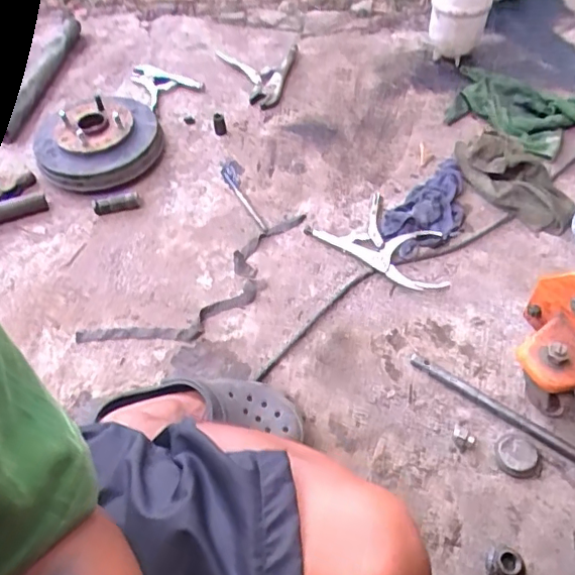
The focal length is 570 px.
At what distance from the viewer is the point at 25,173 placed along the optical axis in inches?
41.95

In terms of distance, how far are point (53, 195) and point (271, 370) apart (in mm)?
525

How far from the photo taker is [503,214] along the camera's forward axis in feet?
3.146

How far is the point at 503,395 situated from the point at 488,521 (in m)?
0.170

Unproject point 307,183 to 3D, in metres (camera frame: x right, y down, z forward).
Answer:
(0.035, -0.184, 1.014)

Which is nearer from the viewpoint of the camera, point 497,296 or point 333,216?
point 497,296

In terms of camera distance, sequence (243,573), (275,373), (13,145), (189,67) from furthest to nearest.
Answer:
1. (189,67)
2. (13,145)
3. (275,373)
4. (243,573)

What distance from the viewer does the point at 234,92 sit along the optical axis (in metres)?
1.192

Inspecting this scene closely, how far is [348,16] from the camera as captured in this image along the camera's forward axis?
4.227ft

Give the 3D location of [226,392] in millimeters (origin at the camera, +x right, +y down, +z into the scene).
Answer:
(-78, 136, 739)

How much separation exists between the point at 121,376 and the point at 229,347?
0.157m

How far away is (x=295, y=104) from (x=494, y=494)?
2.662 ft

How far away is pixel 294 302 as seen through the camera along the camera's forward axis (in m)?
0.864

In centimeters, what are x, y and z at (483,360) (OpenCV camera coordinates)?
(27.4, 10.2, 80.2)

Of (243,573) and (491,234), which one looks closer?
(243,573)

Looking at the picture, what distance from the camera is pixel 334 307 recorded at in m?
0.864

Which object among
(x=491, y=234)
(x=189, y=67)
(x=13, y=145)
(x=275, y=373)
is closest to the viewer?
(x=275, y=373)

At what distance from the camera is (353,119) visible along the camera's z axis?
1102mm

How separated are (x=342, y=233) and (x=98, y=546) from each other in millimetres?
720

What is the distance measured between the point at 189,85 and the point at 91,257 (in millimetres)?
463

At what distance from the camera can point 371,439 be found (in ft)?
2.451

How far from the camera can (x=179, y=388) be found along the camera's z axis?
0.721 metres

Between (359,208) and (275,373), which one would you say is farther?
(359,208)
